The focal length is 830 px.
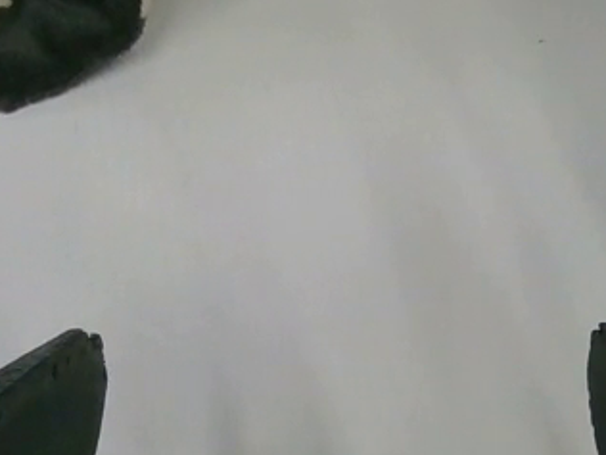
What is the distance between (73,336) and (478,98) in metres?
0.216

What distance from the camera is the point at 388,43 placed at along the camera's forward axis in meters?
0.328

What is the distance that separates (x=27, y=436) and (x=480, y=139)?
0.749 feet

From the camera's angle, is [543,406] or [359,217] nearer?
[543,406]

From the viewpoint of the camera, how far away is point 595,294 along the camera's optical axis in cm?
28.0

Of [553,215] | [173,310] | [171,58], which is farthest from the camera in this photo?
[171,58]

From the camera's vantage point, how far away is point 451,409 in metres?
0.258

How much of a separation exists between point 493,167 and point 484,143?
0.011m

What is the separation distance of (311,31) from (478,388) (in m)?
0.154

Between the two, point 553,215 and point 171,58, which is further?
point 171,58

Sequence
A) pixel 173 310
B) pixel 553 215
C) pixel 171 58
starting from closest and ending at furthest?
pixel 173 310
pixel 553 215
pixel 171 58

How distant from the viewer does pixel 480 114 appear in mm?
314

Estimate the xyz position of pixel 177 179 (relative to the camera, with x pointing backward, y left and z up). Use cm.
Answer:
(-29.4, 4.3, 1.7)

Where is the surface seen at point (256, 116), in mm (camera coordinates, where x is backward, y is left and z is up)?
(-309, 17, 41)

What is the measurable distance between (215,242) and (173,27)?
95mm

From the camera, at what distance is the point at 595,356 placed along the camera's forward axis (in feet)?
0.469

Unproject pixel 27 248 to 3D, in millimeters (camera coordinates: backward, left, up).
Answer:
(-279, 90, -7)

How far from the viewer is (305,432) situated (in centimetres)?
25.3

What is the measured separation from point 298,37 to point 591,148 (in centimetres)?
12.1

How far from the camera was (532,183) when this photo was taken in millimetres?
300

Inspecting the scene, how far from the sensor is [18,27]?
31.0 cm

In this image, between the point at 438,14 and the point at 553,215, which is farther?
the point at 438,14

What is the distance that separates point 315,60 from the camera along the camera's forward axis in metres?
0.322
